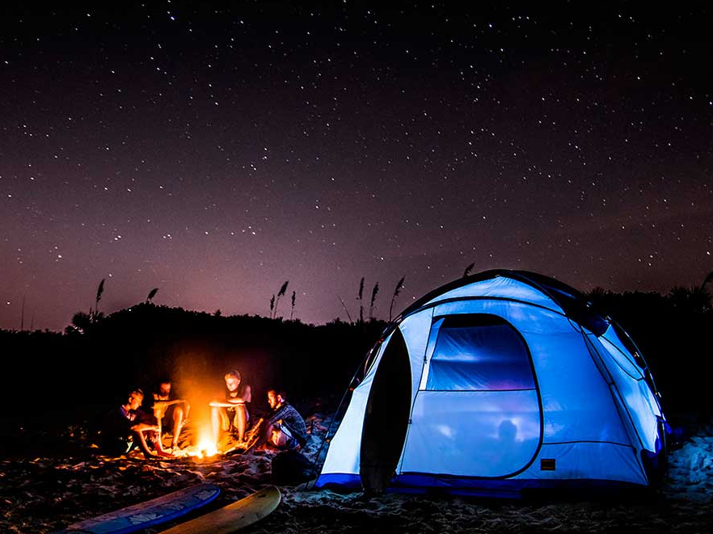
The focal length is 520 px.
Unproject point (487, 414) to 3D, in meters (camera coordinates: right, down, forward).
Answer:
(1.61, 1.82, 6.23)

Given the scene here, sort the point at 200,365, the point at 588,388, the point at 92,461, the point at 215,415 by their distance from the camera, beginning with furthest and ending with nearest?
the point at 200,365 → the point at 215,415 → the point at 92,461 → the point at 588,388

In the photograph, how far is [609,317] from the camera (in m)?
6.46

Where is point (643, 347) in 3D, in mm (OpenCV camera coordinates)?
(6316, 1797, 11259)

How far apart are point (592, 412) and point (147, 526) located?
4.86 metres

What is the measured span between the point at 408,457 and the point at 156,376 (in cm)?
904

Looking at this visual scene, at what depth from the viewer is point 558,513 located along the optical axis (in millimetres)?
5069

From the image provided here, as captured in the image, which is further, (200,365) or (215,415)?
(200,365)

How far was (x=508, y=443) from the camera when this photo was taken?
19.9 ft

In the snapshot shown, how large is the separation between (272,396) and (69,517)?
11.8 feet

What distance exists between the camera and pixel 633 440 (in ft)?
18.5

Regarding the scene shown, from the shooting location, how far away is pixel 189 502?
531 centimetres

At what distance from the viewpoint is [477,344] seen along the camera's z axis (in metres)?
6.54

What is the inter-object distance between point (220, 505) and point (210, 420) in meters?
3.41

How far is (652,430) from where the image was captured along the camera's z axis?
6139 millimetres

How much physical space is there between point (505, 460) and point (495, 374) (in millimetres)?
1017

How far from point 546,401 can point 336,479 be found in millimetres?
2682

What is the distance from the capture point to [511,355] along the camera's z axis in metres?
6.40

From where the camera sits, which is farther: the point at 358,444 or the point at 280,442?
the point at 280,442

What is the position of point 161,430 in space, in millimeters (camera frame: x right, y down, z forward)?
(-3260, 2754, 8477)

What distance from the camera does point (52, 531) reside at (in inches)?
172

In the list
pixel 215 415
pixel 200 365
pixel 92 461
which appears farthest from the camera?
pixel 200 365

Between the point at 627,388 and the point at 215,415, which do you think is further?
the point at 215,415
